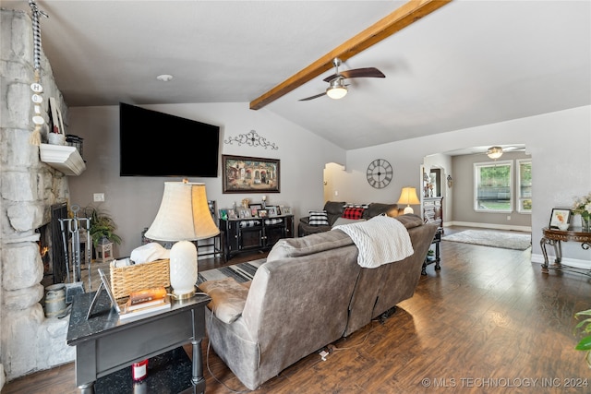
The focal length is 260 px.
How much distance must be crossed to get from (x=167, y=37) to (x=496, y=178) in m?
9.37

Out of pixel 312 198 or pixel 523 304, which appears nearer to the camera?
pixel 523 304

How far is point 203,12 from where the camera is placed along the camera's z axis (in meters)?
2.18

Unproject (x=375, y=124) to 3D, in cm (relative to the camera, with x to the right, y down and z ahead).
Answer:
(173, -158, 559)

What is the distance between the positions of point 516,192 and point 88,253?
10.2 meters

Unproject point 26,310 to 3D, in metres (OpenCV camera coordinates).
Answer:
(-1.87, 0.79, 1.80)

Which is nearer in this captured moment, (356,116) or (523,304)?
(523,304)

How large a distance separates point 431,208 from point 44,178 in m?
7.28

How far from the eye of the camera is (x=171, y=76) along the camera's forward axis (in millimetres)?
3328

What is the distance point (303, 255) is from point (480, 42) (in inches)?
126

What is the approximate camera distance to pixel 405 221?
2371 mm

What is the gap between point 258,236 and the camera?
502 centimetres

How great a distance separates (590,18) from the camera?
97.8 inches

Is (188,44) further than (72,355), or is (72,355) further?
(188,44)

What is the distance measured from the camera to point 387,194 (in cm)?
666

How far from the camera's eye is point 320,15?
2.50 meters

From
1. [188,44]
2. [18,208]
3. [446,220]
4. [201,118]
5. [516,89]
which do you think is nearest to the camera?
[18,208]

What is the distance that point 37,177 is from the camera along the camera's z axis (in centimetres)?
191

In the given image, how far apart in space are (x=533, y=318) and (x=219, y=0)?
13.3 ft

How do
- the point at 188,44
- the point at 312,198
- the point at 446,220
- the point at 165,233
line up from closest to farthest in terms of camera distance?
the point at 165,233 < the point at 188,44 < the point at 312,198 < the point at 446,220

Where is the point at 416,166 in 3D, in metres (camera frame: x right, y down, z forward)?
(2.83, -0.71, 6.05)

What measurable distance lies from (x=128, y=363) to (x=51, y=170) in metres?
2.13

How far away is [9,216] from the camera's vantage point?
173 centimetres
